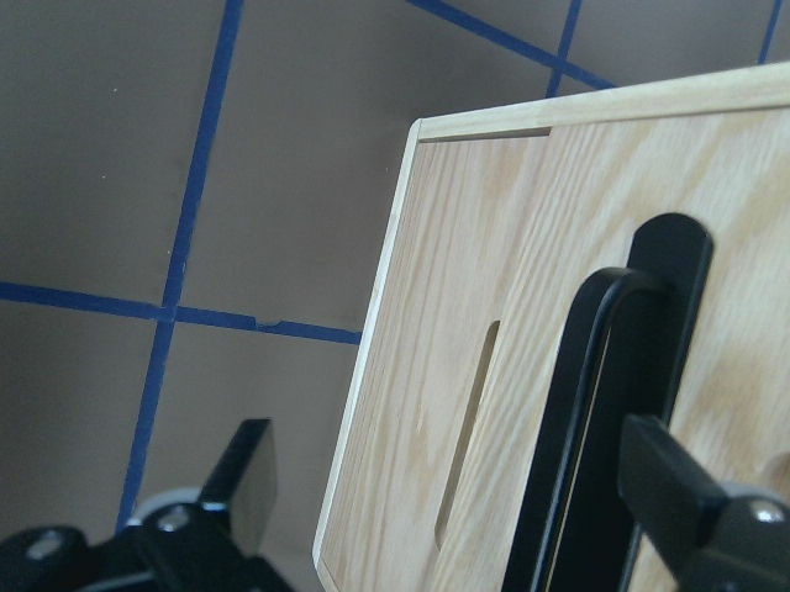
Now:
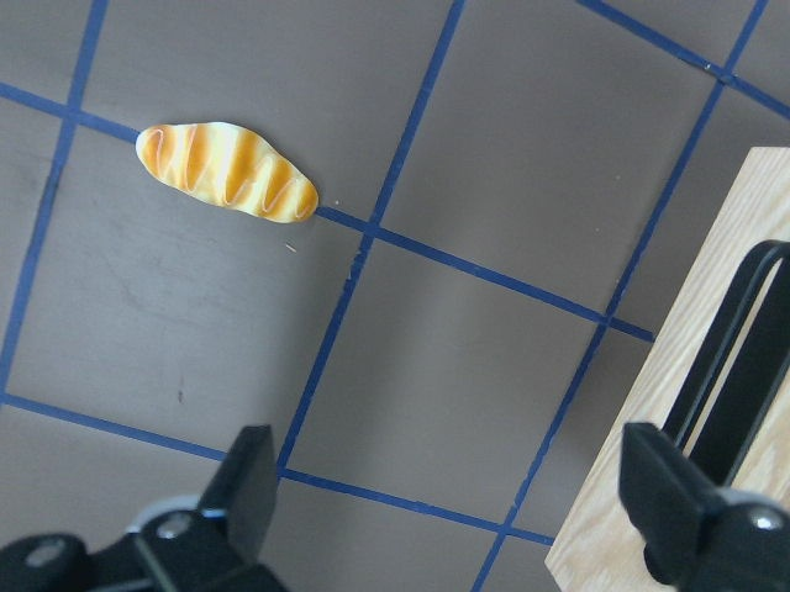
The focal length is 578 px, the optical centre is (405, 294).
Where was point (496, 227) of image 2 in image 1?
out of view
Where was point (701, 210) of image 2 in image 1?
[274, 127]
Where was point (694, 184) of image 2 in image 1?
[250, 89]
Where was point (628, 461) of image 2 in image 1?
on the gripper
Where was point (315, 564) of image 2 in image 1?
out of view
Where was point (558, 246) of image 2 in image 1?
[36, 210]
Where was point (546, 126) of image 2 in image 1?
out of view
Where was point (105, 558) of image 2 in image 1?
on the gripper
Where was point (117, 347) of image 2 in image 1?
out of view
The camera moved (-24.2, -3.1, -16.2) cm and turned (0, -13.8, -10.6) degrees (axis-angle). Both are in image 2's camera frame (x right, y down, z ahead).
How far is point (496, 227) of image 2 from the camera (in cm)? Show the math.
In image 1: out of view, so can't triangulate
Estimated depth ≈ 49.4 cm
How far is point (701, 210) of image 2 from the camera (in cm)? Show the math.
In image 1: (274, 127)
Lens distortion: small
Without the rotation = (274, 127) rotated by (0, 13.8, 10.6) degrees = (447, 122)
Shift in x = 447 - 701 = -254 px
Pixels from centre = 447 - 405 = 42 px
Depth = (focal length × move right - pixels from centre × move ahead) / shift = (578 × (-24.2) - 42 × (-16.2)) / (-254) = (-13987.6 - (-680.4)) / (-254) = -13307.2 / (-254) = 52.4 cm
